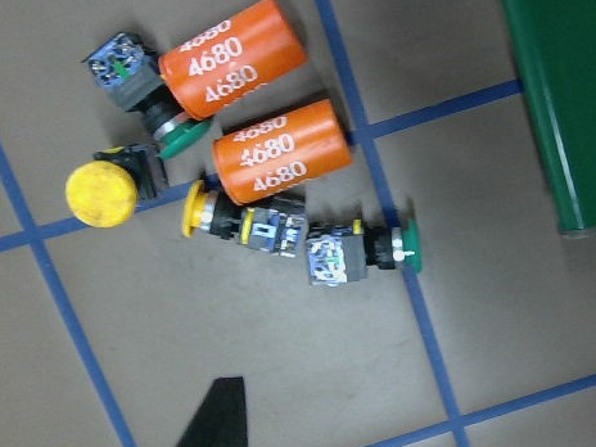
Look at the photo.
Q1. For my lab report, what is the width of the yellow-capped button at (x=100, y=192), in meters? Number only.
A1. 0.039

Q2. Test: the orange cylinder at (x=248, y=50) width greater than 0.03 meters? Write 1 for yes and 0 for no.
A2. 1

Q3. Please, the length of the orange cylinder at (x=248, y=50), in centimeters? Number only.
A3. 8.1

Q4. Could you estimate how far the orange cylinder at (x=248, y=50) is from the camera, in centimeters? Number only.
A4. 35.5

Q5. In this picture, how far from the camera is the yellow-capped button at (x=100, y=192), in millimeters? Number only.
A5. 335

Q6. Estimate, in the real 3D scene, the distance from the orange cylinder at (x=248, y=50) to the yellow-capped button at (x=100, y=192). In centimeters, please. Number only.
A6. 11.7

